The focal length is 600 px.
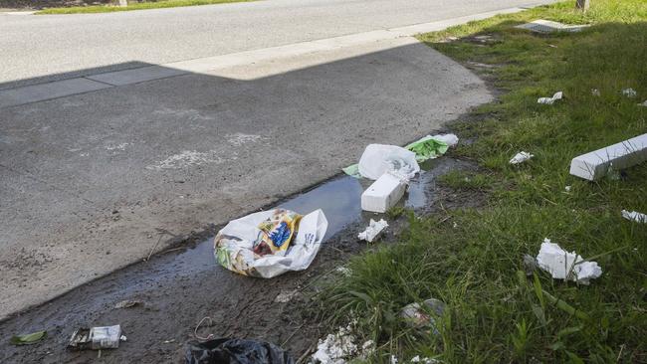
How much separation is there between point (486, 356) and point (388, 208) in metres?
1.68

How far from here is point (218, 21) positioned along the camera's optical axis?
11.8 metres

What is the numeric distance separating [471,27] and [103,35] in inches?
275

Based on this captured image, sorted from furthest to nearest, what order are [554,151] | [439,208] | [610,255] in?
[554,151], [439,208], [610,255]

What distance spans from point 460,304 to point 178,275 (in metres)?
1.43

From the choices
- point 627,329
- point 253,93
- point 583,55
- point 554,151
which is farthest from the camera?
point 583,55

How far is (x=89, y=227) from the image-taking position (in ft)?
11.4

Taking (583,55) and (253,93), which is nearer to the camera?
(253,93)

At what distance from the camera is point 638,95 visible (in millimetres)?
6074

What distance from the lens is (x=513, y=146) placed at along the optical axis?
488 centimetres

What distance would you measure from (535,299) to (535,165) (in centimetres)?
203

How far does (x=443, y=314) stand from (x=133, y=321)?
136cm

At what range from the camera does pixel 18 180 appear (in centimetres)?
403

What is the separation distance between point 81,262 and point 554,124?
398 cm

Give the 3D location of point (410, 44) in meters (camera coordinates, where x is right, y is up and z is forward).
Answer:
(1.44, 2.28, 9.98)

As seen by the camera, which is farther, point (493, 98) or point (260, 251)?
point (493, 98)

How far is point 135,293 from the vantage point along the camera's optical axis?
9.59 feet

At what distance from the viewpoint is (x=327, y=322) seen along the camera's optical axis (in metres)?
2.69

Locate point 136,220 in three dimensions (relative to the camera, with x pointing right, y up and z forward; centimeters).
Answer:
(-111, -23, 360)

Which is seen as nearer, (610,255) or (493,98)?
(610,255)

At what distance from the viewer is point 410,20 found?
43.8 feet

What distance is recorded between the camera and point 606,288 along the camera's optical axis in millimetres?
2689

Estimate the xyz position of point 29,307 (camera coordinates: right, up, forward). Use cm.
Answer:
(-134, -57, 276)
